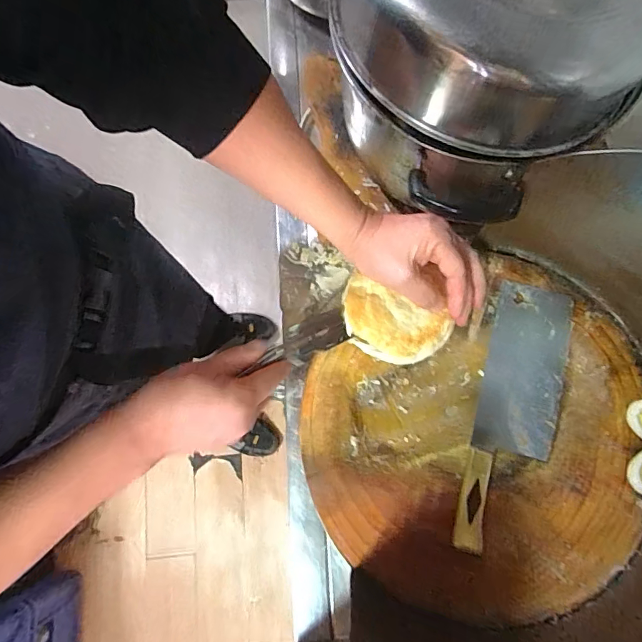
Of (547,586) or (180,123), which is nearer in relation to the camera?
(180,123)

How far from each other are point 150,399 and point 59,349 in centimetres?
7.7

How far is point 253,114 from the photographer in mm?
339

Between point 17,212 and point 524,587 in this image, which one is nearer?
point 17,212

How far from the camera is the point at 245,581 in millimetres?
1298

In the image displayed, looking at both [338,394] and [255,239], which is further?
[255,239]

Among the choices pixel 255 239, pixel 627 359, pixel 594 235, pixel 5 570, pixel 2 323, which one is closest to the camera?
pixel 2 323

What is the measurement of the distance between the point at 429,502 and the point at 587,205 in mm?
312

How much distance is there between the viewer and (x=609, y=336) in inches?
17.64

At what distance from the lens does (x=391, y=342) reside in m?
0.431

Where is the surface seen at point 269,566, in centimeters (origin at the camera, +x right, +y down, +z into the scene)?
(-14.7, 71.8, 130.0)

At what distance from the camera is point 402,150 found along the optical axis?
0.412 meters

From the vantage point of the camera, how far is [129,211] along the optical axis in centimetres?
47.0

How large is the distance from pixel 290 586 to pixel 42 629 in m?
0.613

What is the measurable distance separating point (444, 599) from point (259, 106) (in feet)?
1.521

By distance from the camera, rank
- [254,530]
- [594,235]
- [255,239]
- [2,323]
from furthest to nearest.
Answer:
[255,239], [254,530], [594,235], [2,323]

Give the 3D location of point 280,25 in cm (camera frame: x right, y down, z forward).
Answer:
(-5.7, -42.1, 63.7)

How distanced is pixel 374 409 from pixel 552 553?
8.62 inches

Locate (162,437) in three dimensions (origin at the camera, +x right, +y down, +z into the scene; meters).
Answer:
(-0.128, 0.095, 0.367)

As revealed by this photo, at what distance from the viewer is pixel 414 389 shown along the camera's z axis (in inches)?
18.98

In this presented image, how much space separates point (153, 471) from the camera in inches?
54.93

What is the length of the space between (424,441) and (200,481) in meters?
1.086

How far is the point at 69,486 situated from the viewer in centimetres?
34.4
